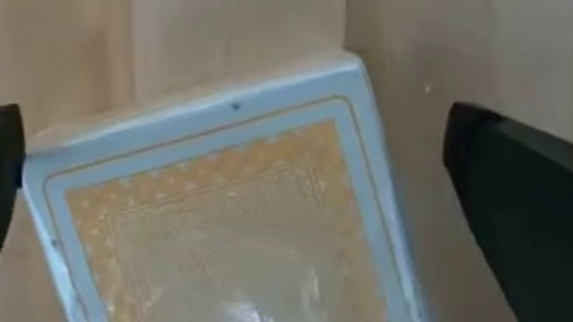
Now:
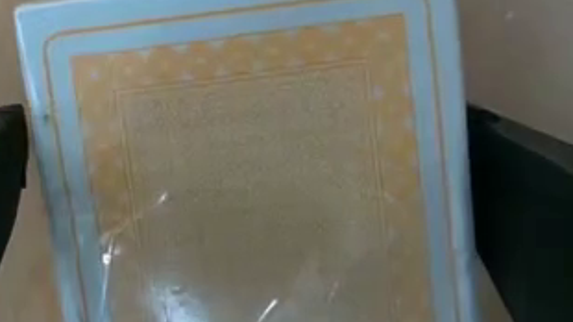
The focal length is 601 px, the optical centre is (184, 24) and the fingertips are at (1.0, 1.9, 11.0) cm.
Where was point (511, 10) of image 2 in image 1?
[428, 83]
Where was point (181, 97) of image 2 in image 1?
[161, 212]
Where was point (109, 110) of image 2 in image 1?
[104, 230]
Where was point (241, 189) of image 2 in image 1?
[221, 278]
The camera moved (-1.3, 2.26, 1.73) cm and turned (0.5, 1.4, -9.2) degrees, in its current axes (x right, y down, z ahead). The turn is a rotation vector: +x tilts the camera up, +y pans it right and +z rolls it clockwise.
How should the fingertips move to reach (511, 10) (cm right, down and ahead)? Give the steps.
Same point in image 1: (428, 83)
Lens distortion: small
Corrected for the turn = (428, 83) rotated by (-0.5, -1.4, 9.2) degrees = (399, 124)
Disparity in y = 124 - 10 = 114 px
Pixels from centre = 124 - 24 = 100 px
Depth = (focal length * move down - pixels from centre * move ahead) / disparity = (601 * 2.26 - 100 * 1.73) / 114 = (1358.26 - 173) / 114 = 1185.26 / 114 = 10.4 cm
Right of the camera = (x - centre x) * depth / focal length = (511 - 184) * 10.4 / 601 = 5.7 cm
Down from the camera = (y - centre y) * depth / focal length = (10 - 24) * 10.4 / 601 = -0.2 cm
Offset = (right, down, depth) - fingertips = (5.7, -0.2, 10.4) - (1.0, 1.9, 11.0) = (4.7, -2.1, -0.6) cm
If I closed now, would that point be between the fingertips? no
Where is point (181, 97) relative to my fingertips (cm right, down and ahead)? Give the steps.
Same point in image 1: (161, 212)
Lens distortion: small
Corrected for the turn = (161, 212) rotated by (-0.5, -1.4, 9.2) degrees = (116, 211)
Disparity in y = 211 - 97 = 114 px
Pixels from centre = 211 - 24 = 187 px
Depth = (focal length * move down - pixels from centre * move ahead) / disparity = (601 * 2.26 - 187 * 1.73) / 114 = (1358.26 - 323.51) / 114 = 1034.75 / 114 = 9.1 cm
Right of the camera = (x - centre x) * depth / focal length = (181 - 184) * 9.1 / 601 = 0.0 cm
Down from the camera = (y - centre y) * depth / focal length = (97 - 24) * 9.1 / 601 = 1.1 cm
Offset = (right, down, depth) - fingertips = (0.0, 1.1, 9.1) - (1.0, 1.9, 11.0) = (-1.0, -0.8, -1.9) cm
If I closed now, would that point be between the fingertips? maybe
